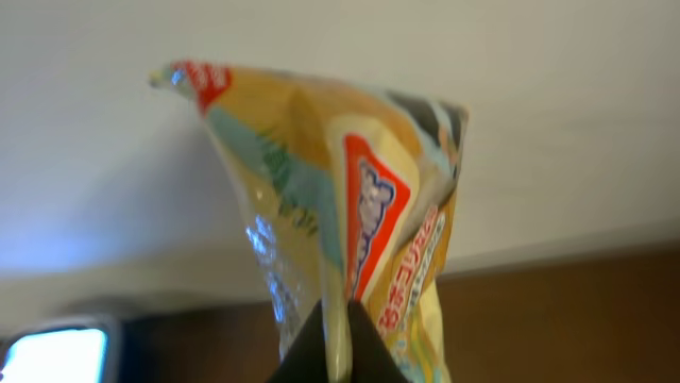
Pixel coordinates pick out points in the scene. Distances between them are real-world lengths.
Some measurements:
The segment joining the point at x=543, y=164 and the point at x=236, y=319 has a length of 34.0 centimeters.
The point at x=107, y=272 has a depth from the camera of 32.8 centimeters.
The distance from the camera to the point at x=648, y=126 comes out to 26.4 centimeters.
The distance from the camera to the point at x=543, y=164 is 28.3 centimeters.
The distance from the camera to the point at x=360, y=31 is 18.3 centimeters.
Looking through the camera, the point at x=236, y=319 is about 37.9 centimeters away.
A straight line from the point at x=360, y=31 to the point at x=592, y=234 would be 35.8 centimeters long.
